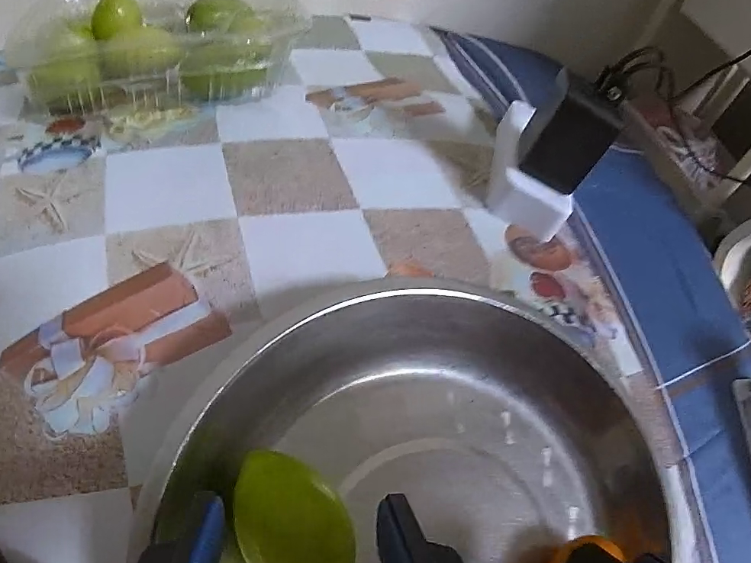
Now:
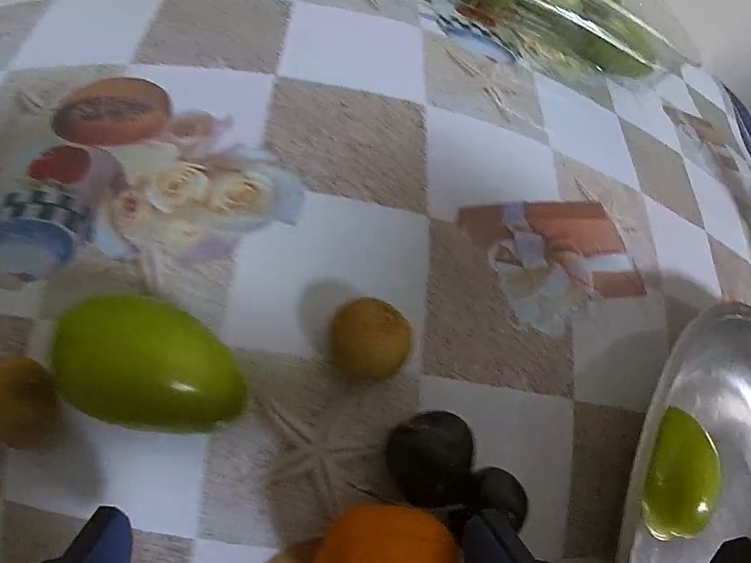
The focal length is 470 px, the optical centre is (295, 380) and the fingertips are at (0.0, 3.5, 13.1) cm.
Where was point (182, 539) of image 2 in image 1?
out of view
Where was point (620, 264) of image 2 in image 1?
[189, 317]
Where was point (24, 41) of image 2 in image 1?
out of view
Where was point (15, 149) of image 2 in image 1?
out of view
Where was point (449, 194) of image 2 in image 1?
out of view
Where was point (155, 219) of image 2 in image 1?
out of view
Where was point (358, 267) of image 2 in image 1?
out of view
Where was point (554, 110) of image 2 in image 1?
[122, 187]
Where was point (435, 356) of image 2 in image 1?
out of view
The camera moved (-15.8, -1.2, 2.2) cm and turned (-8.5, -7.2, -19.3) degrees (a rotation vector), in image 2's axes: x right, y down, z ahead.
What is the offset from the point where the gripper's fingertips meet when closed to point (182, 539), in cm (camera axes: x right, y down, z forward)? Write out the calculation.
In image 1: out of view, so can't triangulate
Depth by eye ≈ 13.6 cm
Right of the camera ≈ -3.5 cm
Down from the camera ≈ 4.9 cm
From the fingertips = (right, down, depth) − fingertips = (-3.5, 4.9, 13.6) − (0.0, 3.5, 13.1) = (-3.5, 1.4, 0.5) cm
Between the fingers? maybe
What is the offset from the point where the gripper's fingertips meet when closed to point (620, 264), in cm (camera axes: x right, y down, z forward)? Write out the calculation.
In image 1: (189, 317)
Lens distortion: too large to triangulate
Depth by eye ≈ 17.7 cm
Right of the camera ≈ 15.3 cm
Down from the camera ≈ -5.5 cm
From the fingertips = (right, down, depth) − fingertips = (15.3, -5.5, 17.7) − (0.0, 3.5, 13.1) = (15.3, -9.0, 4.6) cm
Between the fingers? no
